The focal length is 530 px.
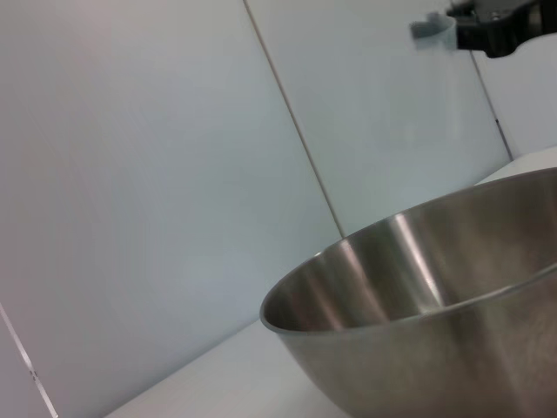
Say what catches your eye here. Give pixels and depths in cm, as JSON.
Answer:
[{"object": "bowl", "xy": [418, 331], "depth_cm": 21.6}]

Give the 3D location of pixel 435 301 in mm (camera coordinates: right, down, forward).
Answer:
(117, 65, 383)

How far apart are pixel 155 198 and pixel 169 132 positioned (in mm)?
76

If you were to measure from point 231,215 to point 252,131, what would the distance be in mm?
108

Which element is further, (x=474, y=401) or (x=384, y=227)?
(x=384, y=227)

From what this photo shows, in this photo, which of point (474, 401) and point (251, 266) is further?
point (251, 266)

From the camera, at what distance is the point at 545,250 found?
13.92 inches

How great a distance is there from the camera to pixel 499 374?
21.7cm

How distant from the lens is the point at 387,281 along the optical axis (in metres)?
0.391

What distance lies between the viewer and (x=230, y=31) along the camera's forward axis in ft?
2.114

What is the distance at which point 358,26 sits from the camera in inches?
29.75

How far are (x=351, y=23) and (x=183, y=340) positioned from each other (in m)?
0.484

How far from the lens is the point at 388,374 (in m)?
0.229

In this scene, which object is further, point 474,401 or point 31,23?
point 31,23

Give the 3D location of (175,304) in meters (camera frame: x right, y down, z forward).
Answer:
(-0.109, 0.104, 0.596)

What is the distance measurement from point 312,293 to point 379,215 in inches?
16.13

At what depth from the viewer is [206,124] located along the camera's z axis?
623 mm

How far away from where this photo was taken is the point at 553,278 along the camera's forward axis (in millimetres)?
209
